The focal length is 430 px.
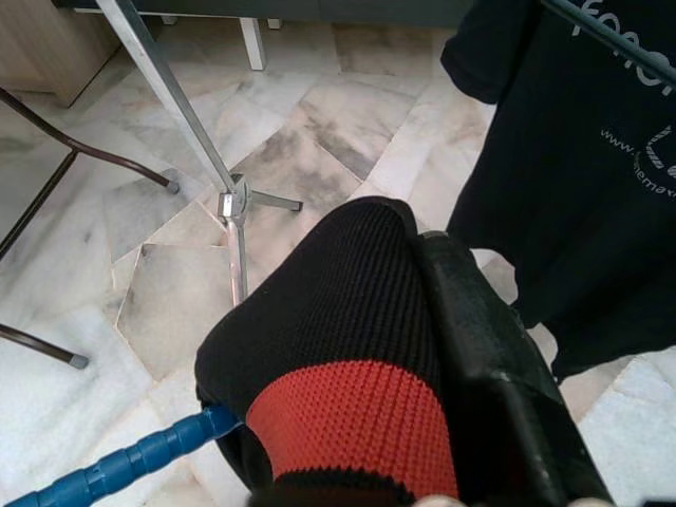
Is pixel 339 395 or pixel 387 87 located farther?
pixel 387 87

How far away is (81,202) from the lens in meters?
1.079

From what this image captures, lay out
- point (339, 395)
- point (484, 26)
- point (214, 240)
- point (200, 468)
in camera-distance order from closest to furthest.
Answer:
point (339, 395) → point (484, 26) → point (200, 468) → point (214, 240)

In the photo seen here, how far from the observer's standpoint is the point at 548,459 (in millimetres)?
69

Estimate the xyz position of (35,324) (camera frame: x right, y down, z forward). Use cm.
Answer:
(-64.9, 16.5, 91.5)

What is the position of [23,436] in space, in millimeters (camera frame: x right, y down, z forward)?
(-591, 356, 805)

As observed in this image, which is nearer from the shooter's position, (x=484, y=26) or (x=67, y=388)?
(x=484, y=26)

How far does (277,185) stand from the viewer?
42.24 inches

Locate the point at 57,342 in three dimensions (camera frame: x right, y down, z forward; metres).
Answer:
(-0.586, 0.199, 0.892)

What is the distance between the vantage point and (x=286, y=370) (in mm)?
63

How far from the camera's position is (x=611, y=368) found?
813mm

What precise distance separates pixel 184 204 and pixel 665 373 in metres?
1.088

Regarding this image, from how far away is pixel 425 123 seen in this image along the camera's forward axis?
116.3 cm

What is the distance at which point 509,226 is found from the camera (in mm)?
609

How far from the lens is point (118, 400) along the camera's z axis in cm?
82.8

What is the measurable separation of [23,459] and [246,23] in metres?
1.140

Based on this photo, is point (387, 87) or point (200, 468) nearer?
point (200, 468)

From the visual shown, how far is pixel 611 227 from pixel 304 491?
0.492 m

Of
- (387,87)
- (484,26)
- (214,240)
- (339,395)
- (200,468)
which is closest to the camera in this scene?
(339,395)

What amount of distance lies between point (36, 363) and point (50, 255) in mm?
262

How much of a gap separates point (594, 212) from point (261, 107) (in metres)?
0.985

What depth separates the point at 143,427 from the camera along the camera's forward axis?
80.0 cm

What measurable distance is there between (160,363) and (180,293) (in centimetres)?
15.5
